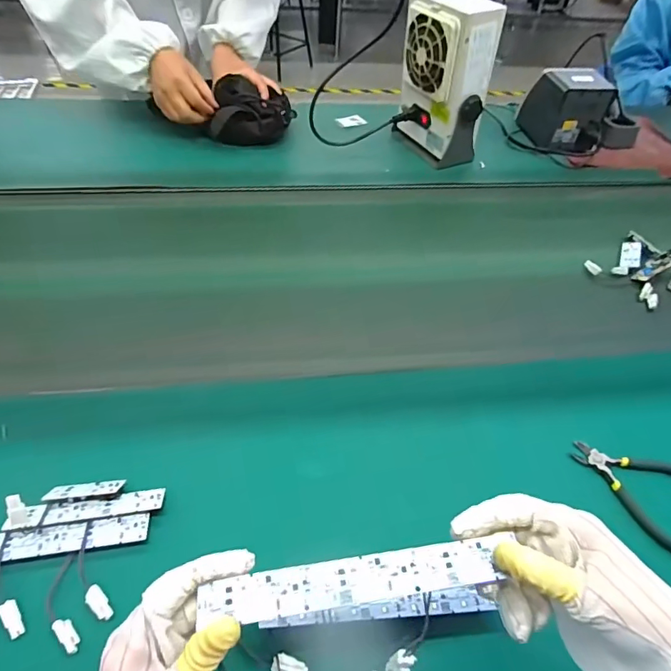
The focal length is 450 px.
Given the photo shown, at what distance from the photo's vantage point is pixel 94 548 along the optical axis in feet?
1.275

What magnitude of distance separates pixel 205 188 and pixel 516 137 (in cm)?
64.7

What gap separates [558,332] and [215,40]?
878 mm

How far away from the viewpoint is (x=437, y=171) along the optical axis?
843 mm

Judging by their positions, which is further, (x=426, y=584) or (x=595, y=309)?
(x=595, y=309)

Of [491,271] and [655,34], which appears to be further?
[655,34]

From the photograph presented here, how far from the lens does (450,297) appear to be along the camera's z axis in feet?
3.173

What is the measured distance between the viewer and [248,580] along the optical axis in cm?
26.6

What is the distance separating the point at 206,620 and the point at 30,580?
22.7 cm

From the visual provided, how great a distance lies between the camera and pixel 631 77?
1.265 metres

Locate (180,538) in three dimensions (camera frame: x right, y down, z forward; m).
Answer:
(-0.198, 0.258, 0.587)

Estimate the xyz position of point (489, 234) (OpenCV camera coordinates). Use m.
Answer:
(0.307, -0.202, 0.888)

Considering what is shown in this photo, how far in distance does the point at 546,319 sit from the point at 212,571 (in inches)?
30.23

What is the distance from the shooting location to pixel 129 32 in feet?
2.521

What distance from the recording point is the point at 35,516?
0.402m

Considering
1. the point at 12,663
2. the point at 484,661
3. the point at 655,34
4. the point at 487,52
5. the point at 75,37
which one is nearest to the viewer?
the point at 12,663

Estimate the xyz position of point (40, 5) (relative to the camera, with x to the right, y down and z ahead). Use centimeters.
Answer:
(-51.7, -58.0, 77.2)

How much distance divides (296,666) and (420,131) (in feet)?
2.814

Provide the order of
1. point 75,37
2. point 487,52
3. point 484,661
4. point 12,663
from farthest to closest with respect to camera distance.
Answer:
point 75,37
point 487,52
point 484,661
point 12,663

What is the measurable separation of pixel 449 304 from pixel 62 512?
0.781 metres

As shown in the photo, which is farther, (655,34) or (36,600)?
(655,34)

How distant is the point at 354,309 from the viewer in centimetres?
107.2

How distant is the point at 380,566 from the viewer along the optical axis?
27.3 centimetres
